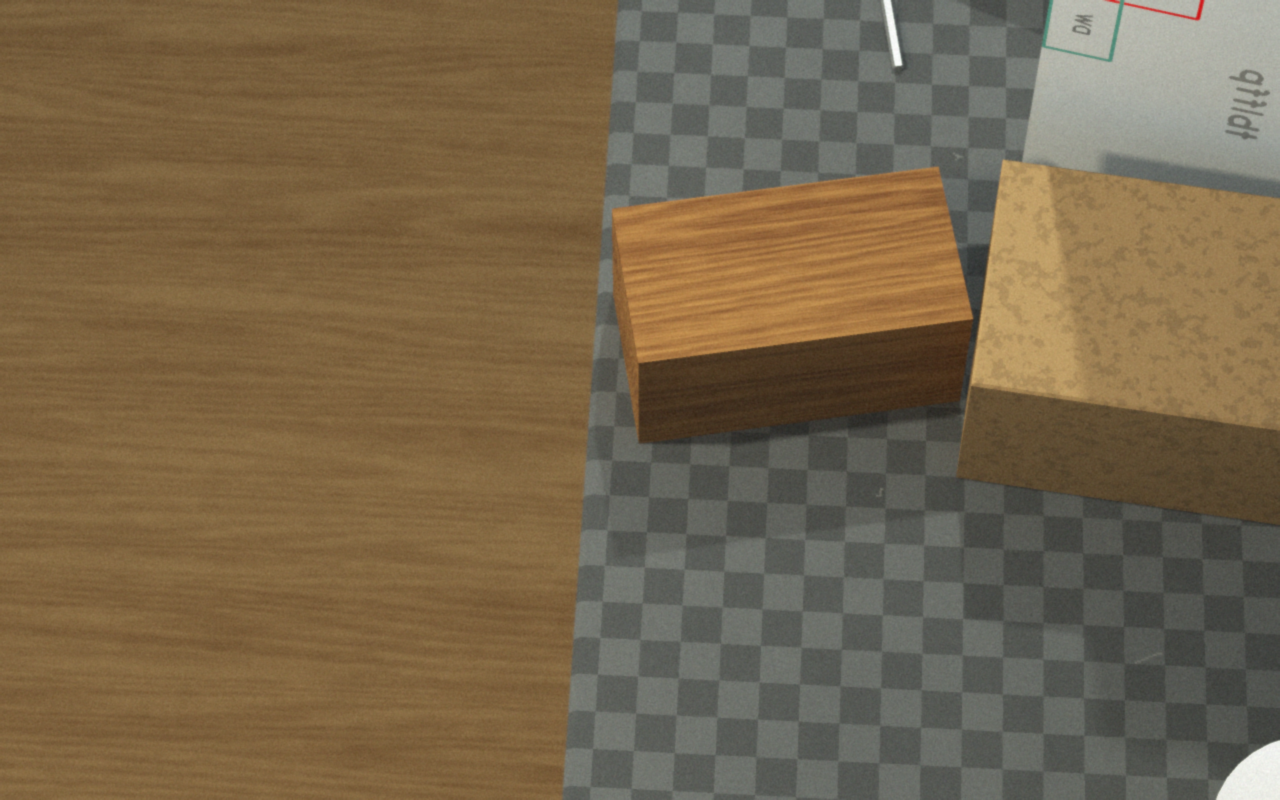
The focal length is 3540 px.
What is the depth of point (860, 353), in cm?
102.4
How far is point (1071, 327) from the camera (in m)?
1.005
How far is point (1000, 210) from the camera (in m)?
1.024
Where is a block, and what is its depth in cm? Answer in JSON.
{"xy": [790, 304], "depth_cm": 101.8}
